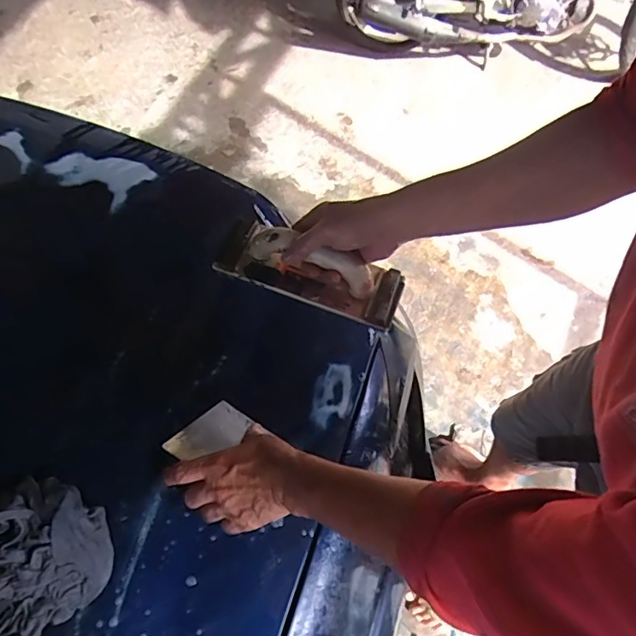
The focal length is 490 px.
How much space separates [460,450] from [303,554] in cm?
84.4

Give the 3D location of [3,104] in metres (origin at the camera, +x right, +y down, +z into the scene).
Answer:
(-0.648, -0.440, 1.003)

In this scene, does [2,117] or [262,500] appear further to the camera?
[2,117]

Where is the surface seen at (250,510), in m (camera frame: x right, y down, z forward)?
(-0.070, 0.202, 0.508)

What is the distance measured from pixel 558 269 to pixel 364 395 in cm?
186.6

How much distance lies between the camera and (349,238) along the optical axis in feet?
1.652

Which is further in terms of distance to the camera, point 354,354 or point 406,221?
point 354,354

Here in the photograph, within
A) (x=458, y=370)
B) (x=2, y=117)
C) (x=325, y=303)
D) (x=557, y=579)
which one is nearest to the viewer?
(x=557, y=579)

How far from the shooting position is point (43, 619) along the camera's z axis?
1.576ft

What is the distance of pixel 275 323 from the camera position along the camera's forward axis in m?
0.729

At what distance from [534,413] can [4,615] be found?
71.5 cm

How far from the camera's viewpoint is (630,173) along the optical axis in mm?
453

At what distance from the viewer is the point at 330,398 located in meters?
0.674

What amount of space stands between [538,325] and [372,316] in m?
1.782

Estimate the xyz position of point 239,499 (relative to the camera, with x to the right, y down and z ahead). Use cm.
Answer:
(-8.2, 19.0, 50.9)

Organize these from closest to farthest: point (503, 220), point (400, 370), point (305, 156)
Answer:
point (503, 220), point (400, 370), point (305, 156)

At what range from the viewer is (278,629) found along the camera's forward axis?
535 mm

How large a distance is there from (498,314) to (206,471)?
1885 mm

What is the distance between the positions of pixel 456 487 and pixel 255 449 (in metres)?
0.222

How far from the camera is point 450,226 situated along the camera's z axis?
49.9 cm

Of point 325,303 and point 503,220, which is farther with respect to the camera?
point 325,303

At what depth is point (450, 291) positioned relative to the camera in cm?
220.9

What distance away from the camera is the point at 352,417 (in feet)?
2.222
